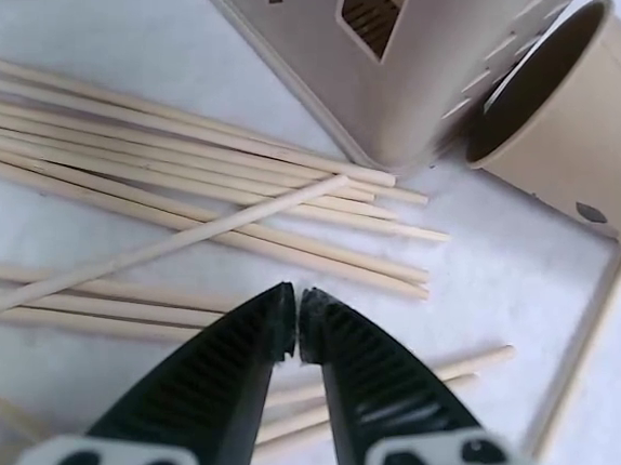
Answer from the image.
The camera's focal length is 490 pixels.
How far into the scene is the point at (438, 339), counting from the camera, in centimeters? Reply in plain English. The scene depth at the point at (438, 339) is 19.0 cm.
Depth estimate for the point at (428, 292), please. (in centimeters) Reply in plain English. The point at (428, 292) lies at roughly 19.6 cm from the camera.
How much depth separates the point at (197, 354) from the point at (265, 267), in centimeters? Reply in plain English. With the point at (197, 354) set to zero depth, the point at (265, 267) sits at 8.3 cm.
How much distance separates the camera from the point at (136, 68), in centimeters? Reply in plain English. In this image, the depth of the point at (136, 68) is roughly 21.6 cm.
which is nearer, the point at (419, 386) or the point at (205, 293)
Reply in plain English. Comparing the point at (419, 386) with the point at (205, 293), the nearer to the camera is the point at (419, 386).
